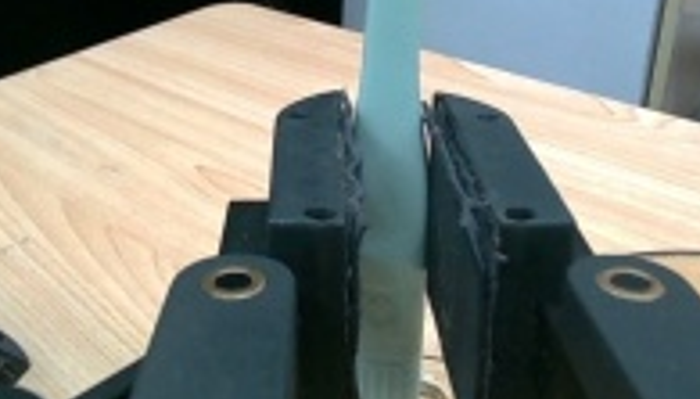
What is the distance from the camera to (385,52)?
0.104 meters

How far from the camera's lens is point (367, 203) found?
106 millimetres

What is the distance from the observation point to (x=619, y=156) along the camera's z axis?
0.362 metres

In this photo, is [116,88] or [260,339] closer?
[260,339]

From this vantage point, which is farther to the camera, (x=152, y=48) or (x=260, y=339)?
(x=152, y=48)

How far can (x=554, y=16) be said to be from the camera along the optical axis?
1.468 metres

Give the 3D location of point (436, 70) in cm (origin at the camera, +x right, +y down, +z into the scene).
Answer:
(4.9, -7.5, 44.7)

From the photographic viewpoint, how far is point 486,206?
0.267ft

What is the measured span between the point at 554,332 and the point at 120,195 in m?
0.278

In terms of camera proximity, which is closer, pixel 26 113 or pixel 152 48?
pixel 26 113

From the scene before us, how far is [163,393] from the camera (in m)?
0.059

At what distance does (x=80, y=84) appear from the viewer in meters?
0.427

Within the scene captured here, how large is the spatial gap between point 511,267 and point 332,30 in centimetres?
44.4

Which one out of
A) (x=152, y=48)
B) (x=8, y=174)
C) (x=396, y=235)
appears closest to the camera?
(x=396, y=235)

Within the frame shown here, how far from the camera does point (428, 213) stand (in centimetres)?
10.5

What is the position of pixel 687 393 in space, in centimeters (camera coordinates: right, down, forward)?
(2.5, 1.4, 6.0)

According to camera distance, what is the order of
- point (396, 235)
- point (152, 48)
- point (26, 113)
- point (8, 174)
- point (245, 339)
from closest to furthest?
point (245, 339) < point (396, 235) < point (8, 174) < point (26, 113) < point (152, 48)

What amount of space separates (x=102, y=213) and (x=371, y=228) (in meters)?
0.236

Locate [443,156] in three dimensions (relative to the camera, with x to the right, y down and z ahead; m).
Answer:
(0.011, -0.005, 0.096)

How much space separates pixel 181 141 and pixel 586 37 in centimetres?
123.4

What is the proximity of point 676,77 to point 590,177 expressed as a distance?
1.274m

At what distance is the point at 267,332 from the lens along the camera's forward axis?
0.217 feet

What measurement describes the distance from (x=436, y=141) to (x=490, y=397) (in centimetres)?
3.5
